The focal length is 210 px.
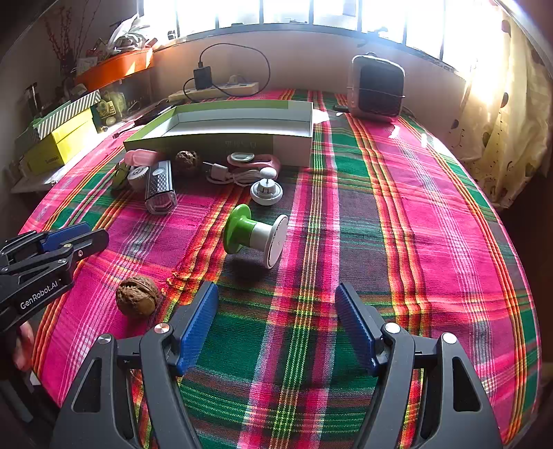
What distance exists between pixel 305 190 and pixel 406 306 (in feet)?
0.419

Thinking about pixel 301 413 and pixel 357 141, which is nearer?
pixel 301 413

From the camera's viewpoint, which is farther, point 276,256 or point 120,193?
point 120,193

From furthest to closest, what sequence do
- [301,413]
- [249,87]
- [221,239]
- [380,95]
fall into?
[249,87], [380,95], [221,239], [301,413]

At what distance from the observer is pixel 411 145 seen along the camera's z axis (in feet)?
0.915

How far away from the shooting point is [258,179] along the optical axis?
0.187 meters

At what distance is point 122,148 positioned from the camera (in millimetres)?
286

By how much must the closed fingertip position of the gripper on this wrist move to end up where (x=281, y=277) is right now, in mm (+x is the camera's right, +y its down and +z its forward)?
(3, -8, 2)

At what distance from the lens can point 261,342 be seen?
0.104 metres

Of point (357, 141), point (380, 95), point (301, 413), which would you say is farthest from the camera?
point (380, 95)

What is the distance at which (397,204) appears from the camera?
6.99 inches

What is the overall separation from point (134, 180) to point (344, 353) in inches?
9.22

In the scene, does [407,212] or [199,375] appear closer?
[199,375]

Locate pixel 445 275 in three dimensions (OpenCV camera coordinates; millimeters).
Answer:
(134, 34, 124)

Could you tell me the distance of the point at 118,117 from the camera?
44.4 centimetres

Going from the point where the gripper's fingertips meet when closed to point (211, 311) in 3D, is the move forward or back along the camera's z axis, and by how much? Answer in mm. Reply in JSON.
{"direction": "back", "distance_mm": 27}

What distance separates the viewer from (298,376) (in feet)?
0.294

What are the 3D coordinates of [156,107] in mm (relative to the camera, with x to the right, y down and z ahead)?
(-312, -326, 425)

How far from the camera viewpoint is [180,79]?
1.709ft

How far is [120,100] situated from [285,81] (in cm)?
50.3

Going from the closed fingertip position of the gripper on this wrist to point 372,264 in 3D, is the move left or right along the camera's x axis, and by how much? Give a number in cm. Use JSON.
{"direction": "right", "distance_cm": 6.6}

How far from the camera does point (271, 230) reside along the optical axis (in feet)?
0.374

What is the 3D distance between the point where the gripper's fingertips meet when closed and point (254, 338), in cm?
3.5

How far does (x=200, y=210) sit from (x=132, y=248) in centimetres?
6.8

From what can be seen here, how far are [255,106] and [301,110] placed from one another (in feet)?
0.240

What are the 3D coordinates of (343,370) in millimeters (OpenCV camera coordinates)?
(36, 73, 90)
